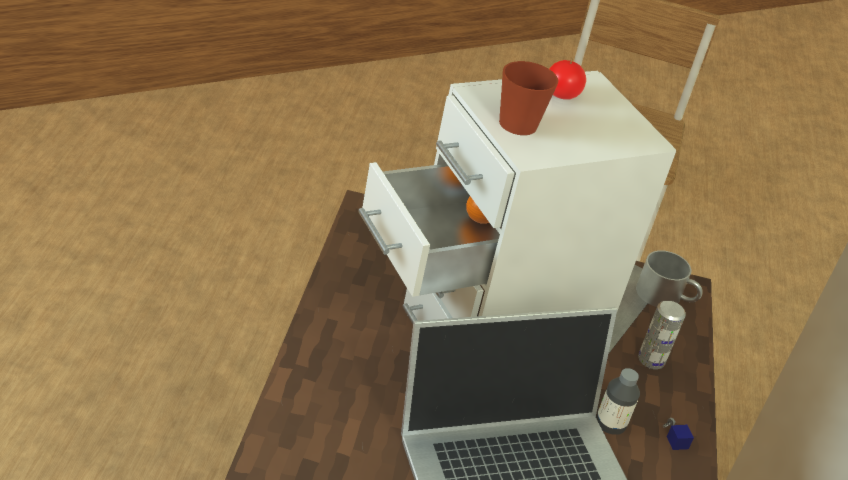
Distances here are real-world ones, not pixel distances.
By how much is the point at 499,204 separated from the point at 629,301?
0.634m

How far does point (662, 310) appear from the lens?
6.728 ft

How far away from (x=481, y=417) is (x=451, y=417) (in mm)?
55

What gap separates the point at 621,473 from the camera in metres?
1.891

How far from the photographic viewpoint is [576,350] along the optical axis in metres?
1.905

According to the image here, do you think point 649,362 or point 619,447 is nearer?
point 619,447

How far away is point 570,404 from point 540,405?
2.27 inches

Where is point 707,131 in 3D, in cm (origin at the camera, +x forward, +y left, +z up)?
(473.8, -119.2, 45.6)

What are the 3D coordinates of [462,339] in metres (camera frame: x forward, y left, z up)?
(1.822, -0.062, -0.161)

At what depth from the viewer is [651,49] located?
12.261 ft

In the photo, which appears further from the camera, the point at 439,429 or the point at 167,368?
the point at 167,368

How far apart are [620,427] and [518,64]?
0.664m

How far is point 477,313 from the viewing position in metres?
1.880

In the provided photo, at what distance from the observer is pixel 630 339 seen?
2179mm

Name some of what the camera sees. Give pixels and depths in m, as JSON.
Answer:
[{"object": "cup", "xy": [522, 101], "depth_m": 1.716}, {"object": "laptop", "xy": [509, 397], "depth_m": 1.907}]

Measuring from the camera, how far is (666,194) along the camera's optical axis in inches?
169.84

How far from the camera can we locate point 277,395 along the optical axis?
6.286 feet
